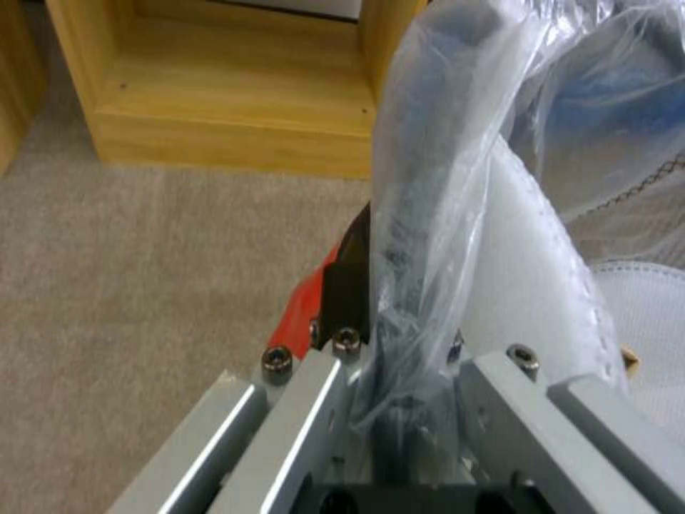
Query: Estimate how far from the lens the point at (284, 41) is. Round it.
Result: 86 centimeters
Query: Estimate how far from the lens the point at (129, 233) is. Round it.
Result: 62 centimeters
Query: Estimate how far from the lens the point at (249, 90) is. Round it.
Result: 73 centimeters
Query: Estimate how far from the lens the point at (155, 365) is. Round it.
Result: 52 centimeters
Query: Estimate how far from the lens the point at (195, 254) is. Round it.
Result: 63 centimeters
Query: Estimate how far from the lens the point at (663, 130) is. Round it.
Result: 15 centimeters
